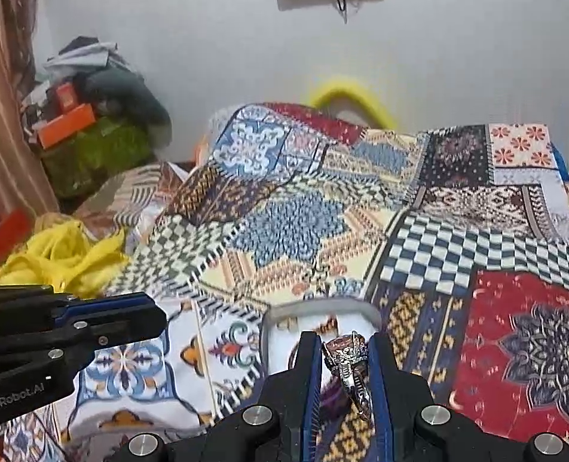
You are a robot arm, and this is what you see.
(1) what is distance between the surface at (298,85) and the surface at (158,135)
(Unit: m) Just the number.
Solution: 0.82
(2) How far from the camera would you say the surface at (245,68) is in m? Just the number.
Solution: 1.47
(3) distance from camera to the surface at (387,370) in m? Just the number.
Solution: 0.09
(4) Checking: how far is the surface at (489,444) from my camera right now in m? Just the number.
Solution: 0.06
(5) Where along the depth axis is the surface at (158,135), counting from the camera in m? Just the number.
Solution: 1.82
